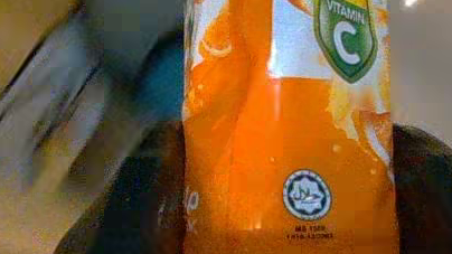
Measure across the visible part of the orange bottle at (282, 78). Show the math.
Actual size ≈ 4.2 cm
Endpoints: (183, 79), (389, 77)
Size in the image = sqrt((389 - 183)^2 + (79 - 77)^2) = 206 px
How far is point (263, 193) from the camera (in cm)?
7.5
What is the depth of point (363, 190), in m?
0.078
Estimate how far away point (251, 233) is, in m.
0.075
